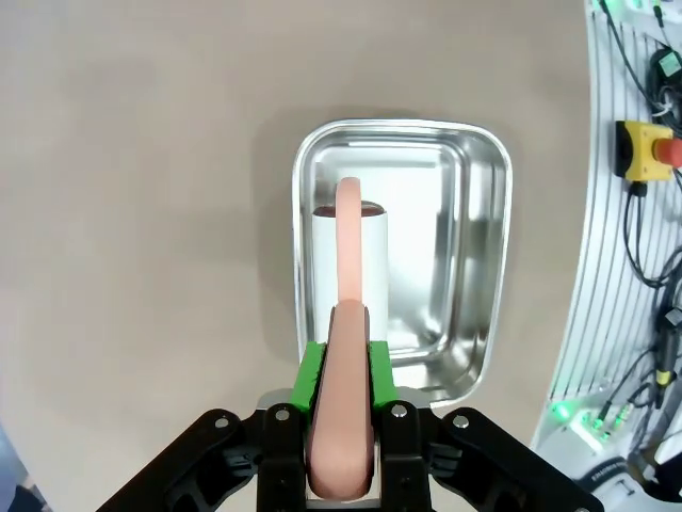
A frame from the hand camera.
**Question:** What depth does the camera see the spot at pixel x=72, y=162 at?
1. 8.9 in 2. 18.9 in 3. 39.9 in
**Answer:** 1

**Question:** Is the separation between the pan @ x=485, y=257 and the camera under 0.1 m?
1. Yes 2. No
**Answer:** 2

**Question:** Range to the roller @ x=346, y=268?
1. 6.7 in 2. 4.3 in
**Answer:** 1

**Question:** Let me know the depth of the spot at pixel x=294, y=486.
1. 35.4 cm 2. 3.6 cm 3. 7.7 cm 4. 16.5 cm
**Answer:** 3

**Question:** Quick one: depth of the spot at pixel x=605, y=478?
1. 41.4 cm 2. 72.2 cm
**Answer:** 1

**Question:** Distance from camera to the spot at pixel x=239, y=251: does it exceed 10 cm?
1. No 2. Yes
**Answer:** 2

